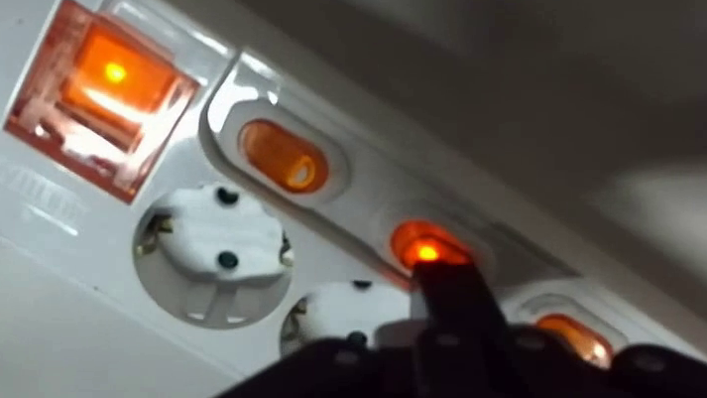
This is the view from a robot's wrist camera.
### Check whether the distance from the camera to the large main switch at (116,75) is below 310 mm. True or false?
true

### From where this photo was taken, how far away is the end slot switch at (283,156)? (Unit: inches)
Around 6.1 in.

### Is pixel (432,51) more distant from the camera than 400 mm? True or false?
false

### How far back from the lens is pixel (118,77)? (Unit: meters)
Close to 0.152 m.

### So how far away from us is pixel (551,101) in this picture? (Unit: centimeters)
Maybe 19.3 cm.

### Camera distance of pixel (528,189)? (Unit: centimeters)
I'd estimate 20.2 cm.

